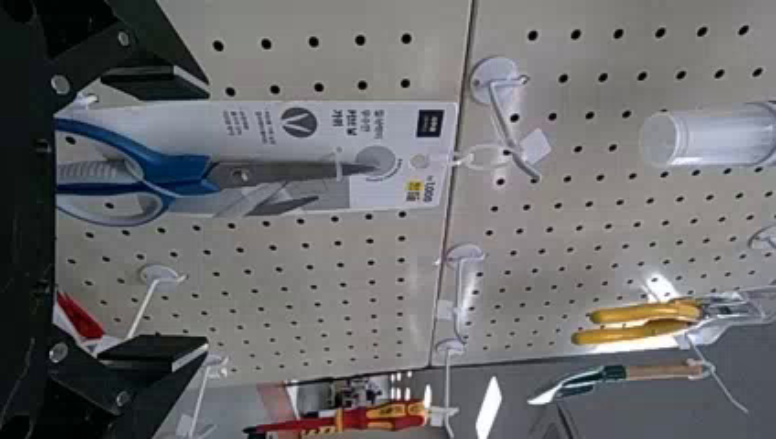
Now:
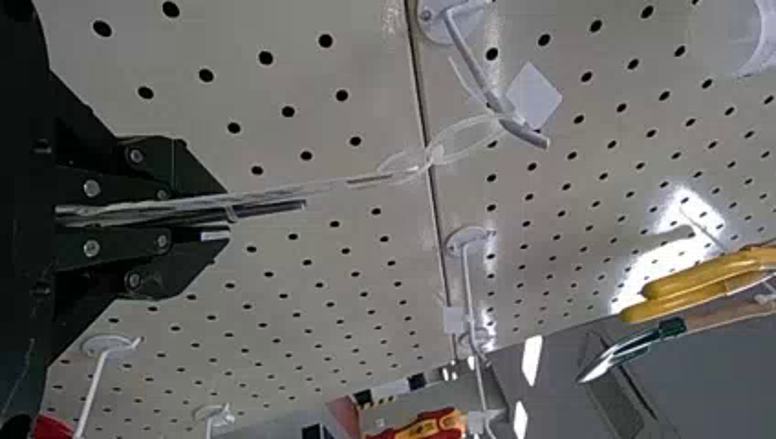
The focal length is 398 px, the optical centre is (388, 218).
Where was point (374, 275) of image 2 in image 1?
[385, 267]
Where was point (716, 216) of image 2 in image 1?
[665, 284]
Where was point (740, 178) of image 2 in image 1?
[685, 255]
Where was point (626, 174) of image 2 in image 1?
[597, 231]
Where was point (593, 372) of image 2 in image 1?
[544, 395]
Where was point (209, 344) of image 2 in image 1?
[236, 296]
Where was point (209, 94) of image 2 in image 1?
[316, 100]
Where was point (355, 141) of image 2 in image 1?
hidden
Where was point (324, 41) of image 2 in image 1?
[404, 83]
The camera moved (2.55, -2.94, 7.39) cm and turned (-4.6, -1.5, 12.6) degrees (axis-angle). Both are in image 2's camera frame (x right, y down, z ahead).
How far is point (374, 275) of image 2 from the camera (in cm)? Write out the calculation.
Same point in image 1: (385, 267)
Lens distortion: small
With the camera's turn undone = (385, 267) rotated by (4.6, 1.5, -12.6) degrees = (403, 233)
Disparity in y = 233 - 275 = -42 px
Pixels from centre = 233 - 218 = 15 px
Depth = (focal length × move down - pixels from centre × move ahead) / disparity = (398 × (-2.94) - 15 × 7.39) / (-42) = (-1170.12 - 110.85) / (-42) = -1280.97 / (-42) = 30.5 cm
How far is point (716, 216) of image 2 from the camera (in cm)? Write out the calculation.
Same point in image 1: (665, 284)
Lens distortion: small
With the camera's turn undone = (665, 284) rotated by (4.6, 1.5, -12.6) degrees = (684, 189)
Disparity in x = 684 - 716 = -32 px
Pixels from centre = 684 - 388 = 296 px
Depth = (focal length × move right - pixels from centre × move ahead) / disparity = (398 × 2.55 - 296 × 7.39) / (-32) = (1014.9 - 2187.44) / (-32) = -1172.54 / (-32) = 36.6 cm
